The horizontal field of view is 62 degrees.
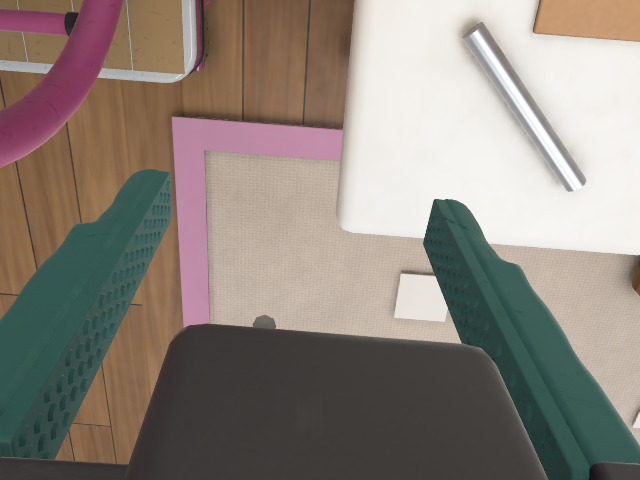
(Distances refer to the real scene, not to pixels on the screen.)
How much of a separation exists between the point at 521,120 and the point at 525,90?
0.021 metres

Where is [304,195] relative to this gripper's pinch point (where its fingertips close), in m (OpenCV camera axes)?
(-0.029, -0.091, 1.041)

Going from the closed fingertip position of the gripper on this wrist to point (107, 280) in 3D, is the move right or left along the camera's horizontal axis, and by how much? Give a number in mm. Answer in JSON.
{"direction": "left", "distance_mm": 38}

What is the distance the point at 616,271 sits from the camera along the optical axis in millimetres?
1266

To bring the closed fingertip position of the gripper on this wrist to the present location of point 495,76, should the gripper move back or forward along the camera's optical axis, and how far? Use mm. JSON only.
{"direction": "forward", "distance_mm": 191}

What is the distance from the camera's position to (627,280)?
4.185ft

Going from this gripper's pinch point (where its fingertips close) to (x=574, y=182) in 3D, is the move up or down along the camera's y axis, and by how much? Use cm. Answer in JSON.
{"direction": "up", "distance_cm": 3.2}

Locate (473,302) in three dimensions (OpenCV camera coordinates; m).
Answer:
(0.036, 0.015, 0.124)

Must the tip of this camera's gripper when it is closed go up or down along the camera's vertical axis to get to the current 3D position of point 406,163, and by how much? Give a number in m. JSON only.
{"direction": "up", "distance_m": 0.048}

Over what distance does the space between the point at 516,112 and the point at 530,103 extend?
0.011m

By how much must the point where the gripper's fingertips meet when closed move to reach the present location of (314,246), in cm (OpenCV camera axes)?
(-0.7, 2.5, 109.9)

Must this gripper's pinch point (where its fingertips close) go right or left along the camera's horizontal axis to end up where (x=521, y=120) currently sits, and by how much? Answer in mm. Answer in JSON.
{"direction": "right", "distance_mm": 147}

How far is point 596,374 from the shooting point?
4.611 feet

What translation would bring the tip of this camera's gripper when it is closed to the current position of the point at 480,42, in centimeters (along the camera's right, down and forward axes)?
(11.1, -11.9, 18.0)

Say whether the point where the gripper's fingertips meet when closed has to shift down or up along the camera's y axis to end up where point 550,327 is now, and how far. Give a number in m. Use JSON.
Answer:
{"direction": "down", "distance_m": 0.028}

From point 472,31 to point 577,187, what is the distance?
0.138 meters

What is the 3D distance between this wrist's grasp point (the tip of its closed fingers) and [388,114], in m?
0.241

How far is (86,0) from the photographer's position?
69.4 cm

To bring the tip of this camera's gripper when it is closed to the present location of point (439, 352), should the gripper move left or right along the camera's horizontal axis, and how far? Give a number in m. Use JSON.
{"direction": "right", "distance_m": 0.017}

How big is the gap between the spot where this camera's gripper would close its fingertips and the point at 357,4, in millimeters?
248
